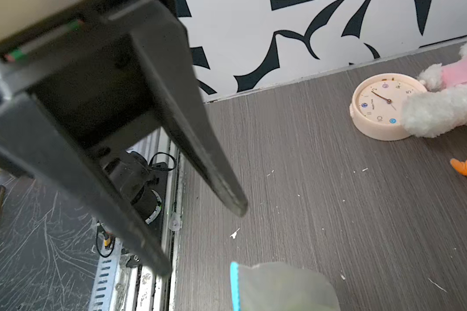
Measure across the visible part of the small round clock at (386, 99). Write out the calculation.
Actual size ~ 13.1 cm
Endpoints: (372, 138), (397, 73)
Size in the image = sqrt((397 - 372)**2 + (138 - 73)**2) = 70 px
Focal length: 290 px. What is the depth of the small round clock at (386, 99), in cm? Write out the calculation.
Distance from the camera = focal length * actual size / size in the image = 290 * 13.1 / 70 = 54.3 cm
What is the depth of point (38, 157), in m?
0.103
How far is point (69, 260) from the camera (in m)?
0.541
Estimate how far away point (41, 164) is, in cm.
10.3
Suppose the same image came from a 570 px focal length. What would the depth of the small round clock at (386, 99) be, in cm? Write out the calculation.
Distance from the camera = focal length * actual size / size in the image = 570 * 13.1 / 70 = 106.7 cm
